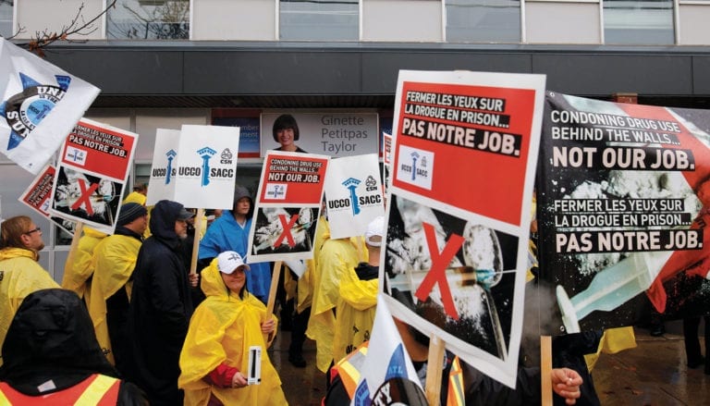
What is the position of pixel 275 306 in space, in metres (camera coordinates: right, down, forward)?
(-1.15, 1.51, 8.82)

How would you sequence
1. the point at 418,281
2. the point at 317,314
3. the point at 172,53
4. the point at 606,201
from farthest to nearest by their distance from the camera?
the point at 172,53
the point at 317,314
the point at 606,201
the point at 418,281

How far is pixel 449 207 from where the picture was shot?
6.61 ft

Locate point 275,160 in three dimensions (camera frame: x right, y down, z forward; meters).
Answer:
(-0.65, -0.34, 4.89)

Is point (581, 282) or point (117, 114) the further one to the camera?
point (117, 114)

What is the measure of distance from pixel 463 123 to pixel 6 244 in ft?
12.6

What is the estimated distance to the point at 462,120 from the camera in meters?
2.01

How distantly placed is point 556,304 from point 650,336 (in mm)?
7371

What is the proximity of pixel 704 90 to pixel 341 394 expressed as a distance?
372 inches

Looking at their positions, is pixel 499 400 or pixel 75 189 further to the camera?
pixel 75 189

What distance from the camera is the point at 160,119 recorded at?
10.8 metres

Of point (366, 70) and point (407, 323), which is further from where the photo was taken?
point (366, 70)

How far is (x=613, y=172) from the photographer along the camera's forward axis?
258 centimetres

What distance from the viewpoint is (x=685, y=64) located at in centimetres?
965

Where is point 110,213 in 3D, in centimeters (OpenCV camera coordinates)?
(-229, 10, 565)

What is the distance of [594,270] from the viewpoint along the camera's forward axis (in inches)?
100

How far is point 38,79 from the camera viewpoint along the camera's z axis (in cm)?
396

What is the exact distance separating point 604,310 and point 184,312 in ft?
10.7

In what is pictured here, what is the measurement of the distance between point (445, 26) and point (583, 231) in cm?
883

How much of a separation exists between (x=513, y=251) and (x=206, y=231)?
5689 millimetres

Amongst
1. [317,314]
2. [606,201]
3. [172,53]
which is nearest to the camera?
[606,201]

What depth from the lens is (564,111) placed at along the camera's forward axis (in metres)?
2.50

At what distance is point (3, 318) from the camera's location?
4.20 metres
